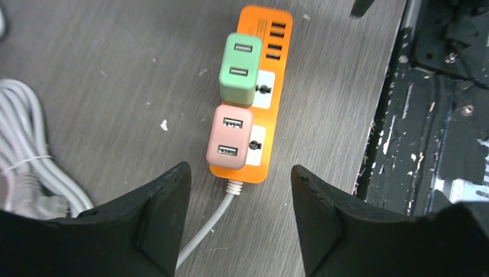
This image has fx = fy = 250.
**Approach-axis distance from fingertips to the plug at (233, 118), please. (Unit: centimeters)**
3.3 cm

